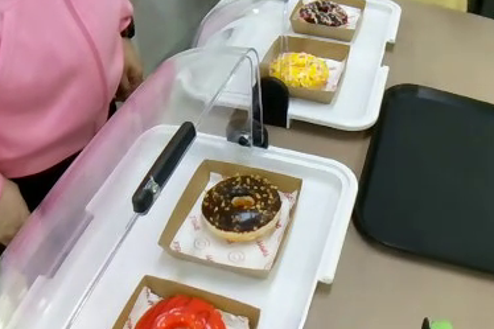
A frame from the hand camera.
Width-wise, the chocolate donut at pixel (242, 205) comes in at 90 millimetres.
